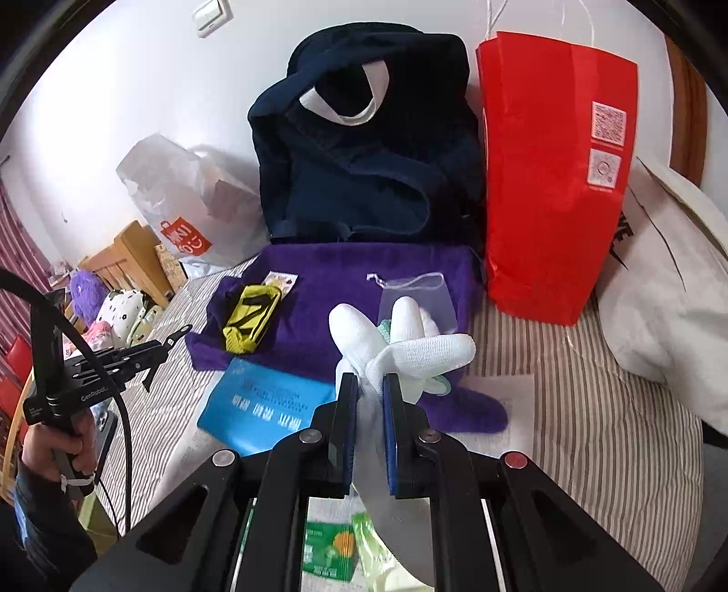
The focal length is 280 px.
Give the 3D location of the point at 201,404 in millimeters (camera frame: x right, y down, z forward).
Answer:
(-222, 124, 306)

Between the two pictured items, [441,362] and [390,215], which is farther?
[390,215]

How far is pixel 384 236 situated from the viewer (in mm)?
357

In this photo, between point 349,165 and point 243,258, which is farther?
point 243,258

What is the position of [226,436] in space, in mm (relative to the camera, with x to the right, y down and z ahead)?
(-126, 111, 205)

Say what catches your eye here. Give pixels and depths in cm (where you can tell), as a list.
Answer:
- white knit glove (405, 350): 12.7 cm
- white tote (669, 291)
- purple towel (346, 273): 39.3 cm

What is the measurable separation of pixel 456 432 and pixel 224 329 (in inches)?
12.17

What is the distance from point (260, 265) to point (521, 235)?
38.0 cm

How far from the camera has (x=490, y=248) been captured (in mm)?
248

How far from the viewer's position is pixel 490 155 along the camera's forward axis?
0.671ft

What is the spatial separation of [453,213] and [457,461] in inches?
11.83

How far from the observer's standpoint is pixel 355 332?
0.141 meters

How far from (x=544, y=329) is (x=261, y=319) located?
33.9 cm

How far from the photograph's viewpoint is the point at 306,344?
323 millimetres

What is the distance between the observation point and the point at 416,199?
0.349m

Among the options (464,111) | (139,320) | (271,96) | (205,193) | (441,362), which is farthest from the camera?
(139,320)

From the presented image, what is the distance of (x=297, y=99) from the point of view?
0.240 meters

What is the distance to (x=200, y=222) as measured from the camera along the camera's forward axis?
15.96 inches
